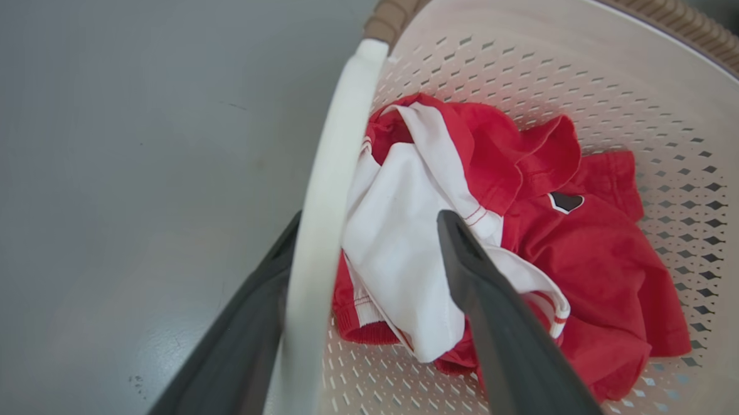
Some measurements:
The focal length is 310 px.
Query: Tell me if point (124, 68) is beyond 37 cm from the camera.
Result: no
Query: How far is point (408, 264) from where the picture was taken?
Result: 0.155 m
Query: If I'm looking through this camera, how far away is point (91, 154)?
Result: 0.196 m
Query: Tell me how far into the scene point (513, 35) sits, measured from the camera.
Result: 0.136 m
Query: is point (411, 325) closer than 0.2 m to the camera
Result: yes
